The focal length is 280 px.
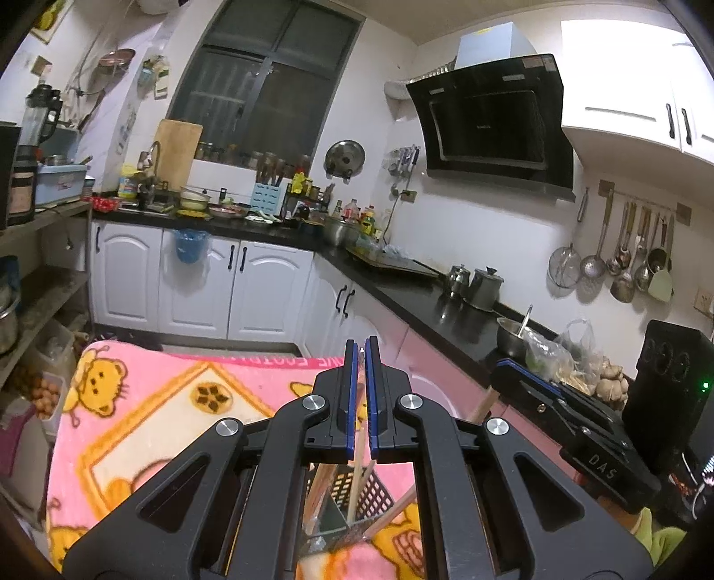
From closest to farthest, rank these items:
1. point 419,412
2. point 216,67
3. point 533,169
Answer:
point 419,412 < point 533,169 < point 216,67

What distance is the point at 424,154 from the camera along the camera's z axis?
1.62m

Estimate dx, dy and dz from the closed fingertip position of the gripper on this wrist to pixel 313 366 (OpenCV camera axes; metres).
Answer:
(-0.111, 0.179, 0.558)

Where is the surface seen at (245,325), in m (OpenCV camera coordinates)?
(-0.626, 0.234, 1.452)

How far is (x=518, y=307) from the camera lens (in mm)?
1028

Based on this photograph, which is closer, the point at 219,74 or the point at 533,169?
the point at 533,169

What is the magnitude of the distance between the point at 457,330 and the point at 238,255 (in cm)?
107.3

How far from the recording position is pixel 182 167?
1384 millimetres

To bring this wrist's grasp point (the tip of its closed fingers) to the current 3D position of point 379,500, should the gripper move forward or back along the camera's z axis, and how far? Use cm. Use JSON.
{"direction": "forward", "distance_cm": 13.6}

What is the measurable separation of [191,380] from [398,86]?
2178mm

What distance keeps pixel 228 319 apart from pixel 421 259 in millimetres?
1145

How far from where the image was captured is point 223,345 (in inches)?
56.14

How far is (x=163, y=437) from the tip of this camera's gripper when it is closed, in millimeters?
435

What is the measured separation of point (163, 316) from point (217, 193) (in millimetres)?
856

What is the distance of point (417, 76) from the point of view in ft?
5.66

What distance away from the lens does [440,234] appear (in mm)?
1470

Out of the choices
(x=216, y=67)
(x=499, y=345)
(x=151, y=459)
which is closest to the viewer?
(x=151, y=459)

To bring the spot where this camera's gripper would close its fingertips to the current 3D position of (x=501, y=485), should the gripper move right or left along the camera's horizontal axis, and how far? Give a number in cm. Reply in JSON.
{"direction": "right", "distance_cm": 3.4}

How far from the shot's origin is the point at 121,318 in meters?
1.08

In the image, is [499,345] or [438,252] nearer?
[499,345]

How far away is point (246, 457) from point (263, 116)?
210.3 centimetres

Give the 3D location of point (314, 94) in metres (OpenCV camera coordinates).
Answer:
(-0.319, -1.428, 1.700)

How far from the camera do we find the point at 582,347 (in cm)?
54.9

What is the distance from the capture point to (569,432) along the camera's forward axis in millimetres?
91

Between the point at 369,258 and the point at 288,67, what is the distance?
5.474 feet

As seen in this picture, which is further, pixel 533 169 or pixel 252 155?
pixel 252 155

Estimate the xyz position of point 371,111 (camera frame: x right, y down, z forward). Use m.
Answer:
(0.119, -1.346, 1.850)
